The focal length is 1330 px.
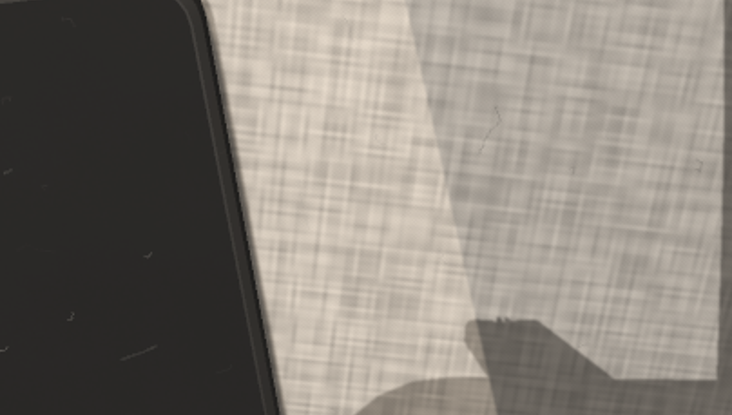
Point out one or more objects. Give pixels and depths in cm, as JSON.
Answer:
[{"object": "phone", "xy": [77, 290], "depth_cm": 26.2}]

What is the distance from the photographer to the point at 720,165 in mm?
258

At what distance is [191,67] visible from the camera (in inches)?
9.53

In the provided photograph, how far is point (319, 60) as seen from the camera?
0.250 metres

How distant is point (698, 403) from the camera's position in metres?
0.281

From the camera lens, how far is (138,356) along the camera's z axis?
0.880 feet

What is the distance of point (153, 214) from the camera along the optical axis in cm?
25.5
